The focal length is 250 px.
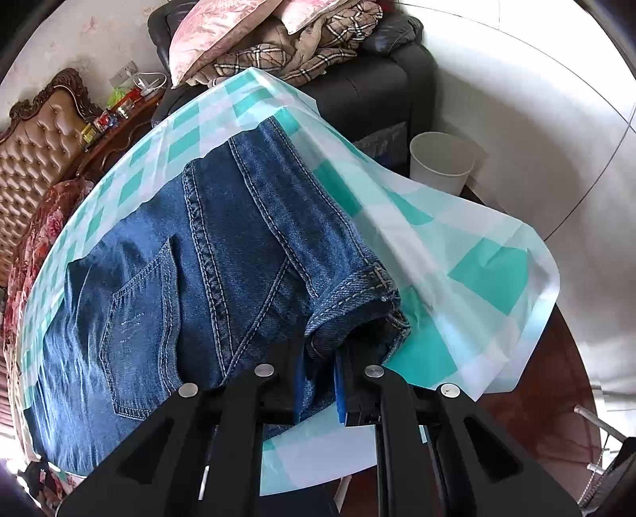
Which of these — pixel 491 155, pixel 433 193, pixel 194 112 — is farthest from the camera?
pixel 491 155

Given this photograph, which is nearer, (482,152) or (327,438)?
(327,438)

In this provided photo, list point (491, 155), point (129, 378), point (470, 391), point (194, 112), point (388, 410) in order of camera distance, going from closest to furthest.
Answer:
point (388, 410)
point (470, 391)
point (129, 378)
point (194, 112)
point (491, 155)

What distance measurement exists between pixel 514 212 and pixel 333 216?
85.2cm

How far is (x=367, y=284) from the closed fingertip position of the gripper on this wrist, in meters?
0.043

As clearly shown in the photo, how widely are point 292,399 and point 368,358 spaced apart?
3.5 cm

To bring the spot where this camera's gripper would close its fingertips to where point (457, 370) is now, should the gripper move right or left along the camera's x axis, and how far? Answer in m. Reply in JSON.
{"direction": "right", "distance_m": 0.071}

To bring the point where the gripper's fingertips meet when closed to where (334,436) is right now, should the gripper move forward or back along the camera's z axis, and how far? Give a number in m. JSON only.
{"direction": "back", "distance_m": 0.020}

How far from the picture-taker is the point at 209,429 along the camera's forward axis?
0.203 feet

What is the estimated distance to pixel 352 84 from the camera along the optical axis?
0.535 metres

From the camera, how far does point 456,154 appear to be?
70.2 centimetres

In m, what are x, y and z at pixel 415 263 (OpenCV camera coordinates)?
(0.054, -0.001, 0.134)

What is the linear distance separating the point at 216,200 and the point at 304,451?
0.167 metres

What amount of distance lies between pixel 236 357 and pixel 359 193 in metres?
0.128

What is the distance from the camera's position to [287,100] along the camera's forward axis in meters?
0.245

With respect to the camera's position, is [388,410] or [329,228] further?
[329,228]

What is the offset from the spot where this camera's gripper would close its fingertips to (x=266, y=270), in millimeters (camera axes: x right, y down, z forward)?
(-32, -34, 9)

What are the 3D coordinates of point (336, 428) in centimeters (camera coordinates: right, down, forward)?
(0.8, 8.7, 11.1)

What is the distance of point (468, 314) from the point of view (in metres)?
0.122

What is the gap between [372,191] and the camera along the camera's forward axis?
0.165 metres

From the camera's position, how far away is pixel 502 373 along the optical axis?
107mm

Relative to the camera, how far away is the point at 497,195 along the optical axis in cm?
69.0

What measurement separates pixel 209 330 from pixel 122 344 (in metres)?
0.115

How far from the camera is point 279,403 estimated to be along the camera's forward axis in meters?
0.068

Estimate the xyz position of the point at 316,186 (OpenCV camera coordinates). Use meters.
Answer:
(-0.003, -0.050, 0.149)

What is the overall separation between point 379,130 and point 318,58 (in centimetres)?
29.8

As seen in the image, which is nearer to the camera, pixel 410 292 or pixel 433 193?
pixel 410 292
